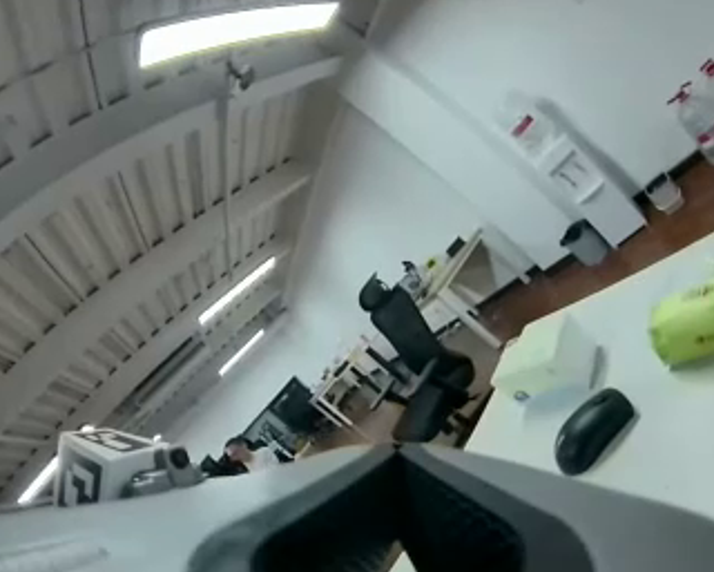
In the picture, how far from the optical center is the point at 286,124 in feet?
11.559

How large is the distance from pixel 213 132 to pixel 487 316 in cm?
323.0

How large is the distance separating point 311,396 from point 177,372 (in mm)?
2137

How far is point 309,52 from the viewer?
8.404 feet

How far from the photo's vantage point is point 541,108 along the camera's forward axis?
2.060 m

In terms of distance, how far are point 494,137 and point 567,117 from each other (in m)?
0.596

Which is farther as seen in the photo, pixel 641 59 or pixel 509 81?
pixel 509 81

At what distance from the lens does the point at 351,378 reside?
476.2 centimetres

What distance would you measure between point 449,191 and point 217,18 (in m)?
2.399

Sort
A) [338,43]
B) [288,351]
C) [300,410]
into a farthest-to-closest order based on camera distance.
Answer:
[288,351], [300,410], [338,43]

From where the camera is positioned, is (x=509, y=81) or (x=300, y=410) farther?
(x=300, y=410)

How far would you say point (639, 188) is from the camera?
6.212ft

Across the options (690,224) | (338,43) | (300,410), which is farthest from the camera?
(300,410)

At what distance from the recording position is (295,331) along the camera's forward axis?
529.5cm

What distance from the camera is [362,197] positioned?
3.824 meters

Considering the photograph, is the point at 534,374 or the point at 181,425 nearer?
the point at 534,374

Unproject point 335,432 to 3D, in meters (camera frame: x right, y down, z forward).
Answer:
(-0.323, 2.006, 4.462)

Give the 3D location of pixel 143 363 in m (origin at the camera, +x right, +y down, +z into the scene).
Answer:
(-2.995, 1.062, 4.379)

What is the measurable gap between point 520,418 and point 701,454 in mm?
302

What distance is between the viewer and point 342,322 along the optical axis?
17.285 ft

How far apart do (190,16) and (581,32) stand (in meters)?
2.269

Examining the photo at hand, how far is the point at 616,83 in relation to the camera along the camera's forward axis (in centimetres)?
162.6

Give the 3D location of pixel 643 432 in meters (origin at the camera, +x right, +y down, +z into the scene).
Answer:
(0.295, 0.157, 0.262)
